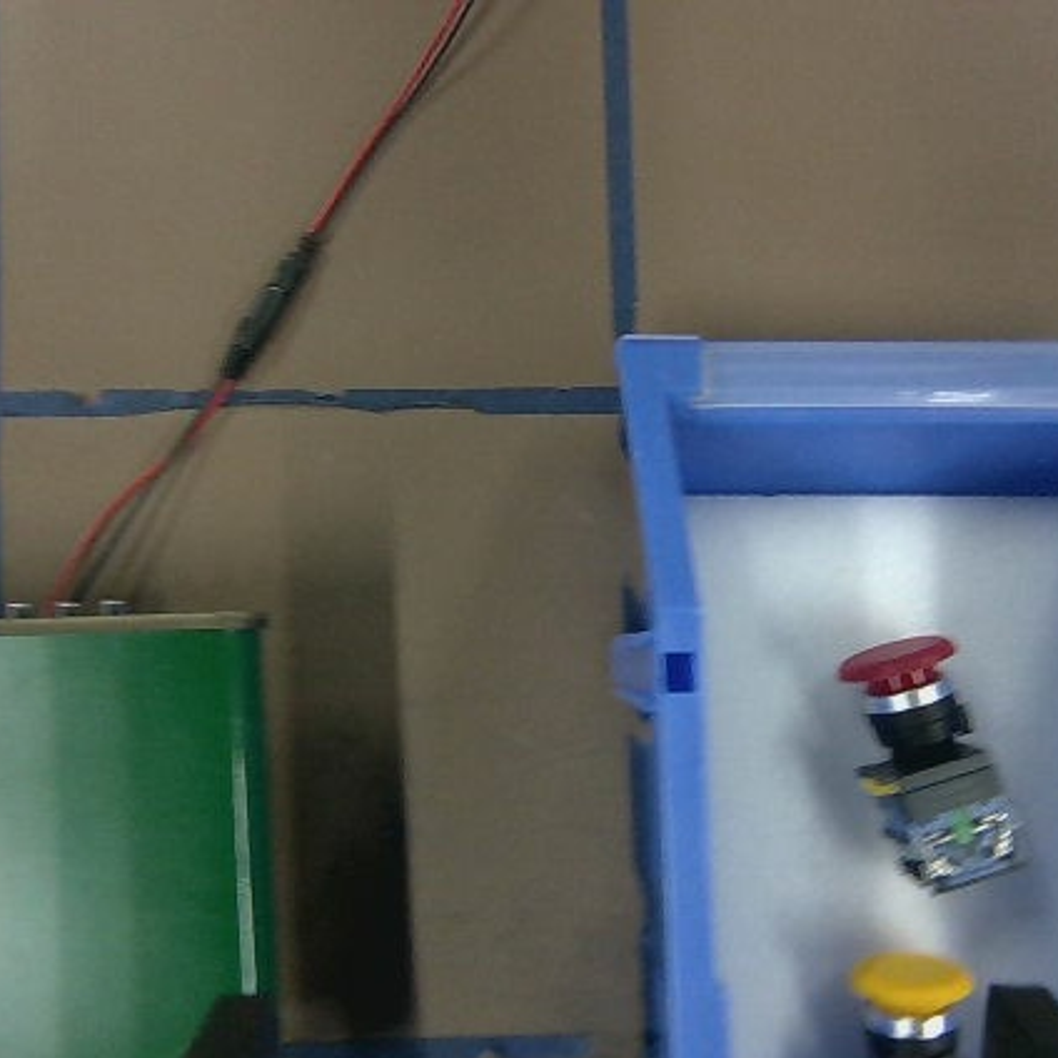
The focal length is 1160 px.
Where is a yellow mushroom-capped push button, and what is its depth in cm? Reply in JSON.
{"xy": [902, 984], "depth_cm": 37.6}
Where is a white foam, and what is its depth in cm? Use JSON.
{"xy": [1036, 585], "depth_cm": 40.6}
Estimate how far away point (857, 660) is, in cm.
38.6
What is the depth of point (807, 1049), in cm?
39.7
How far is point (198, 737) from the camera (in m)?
0.361
